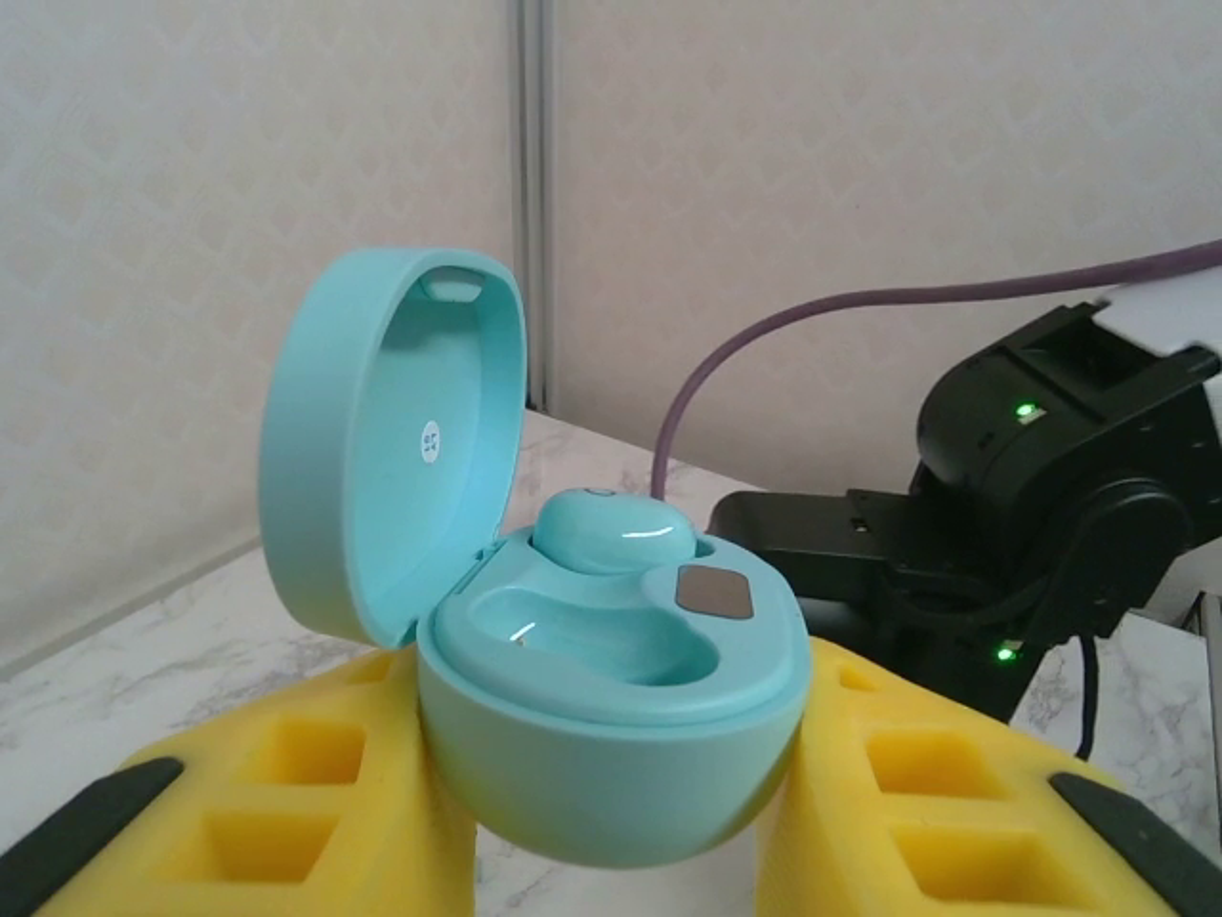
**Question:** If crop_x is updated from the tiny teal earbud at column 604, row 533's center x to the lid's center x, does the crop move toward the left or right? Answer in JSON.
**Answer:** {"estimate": "left"}

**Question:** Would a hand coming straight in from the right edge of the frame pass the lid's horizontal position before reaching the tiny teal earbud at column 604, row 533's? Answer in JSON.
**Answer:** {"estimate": "no"}

